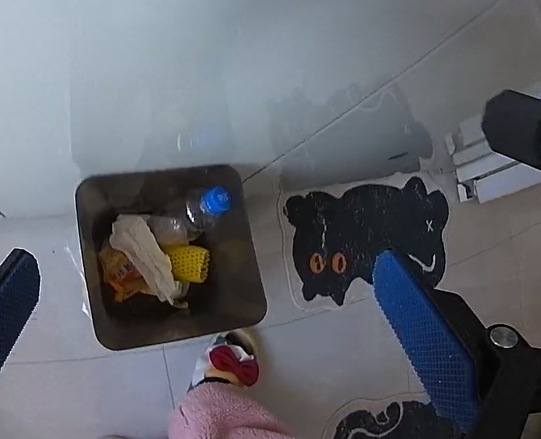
[request] I want the depth gap: how far behind point x=537, y=139 is point x=293, y=347? Tell me briefly.
[reply] Approximately 78.8 cm.
[request] How far is point x=521, y=185 from me, looking through this camera? Answer in a sentence.
[reply] Its depth is about 98.7 cm.
[request] Estimate the camera's range to point x=416, y=402. Tell me briefly.
[reply] Looks like 101.9 cm.
[request] closest to cam between point x=12, y=235 and point x=257, y=61? Tell me briefly.
[reply] Closer: point x=257, y=61
[request] Work out how far point x=218, y=51 is from the camera's viewpoint. Tell me briefly.
[reply] Looks like 21.4 cm.
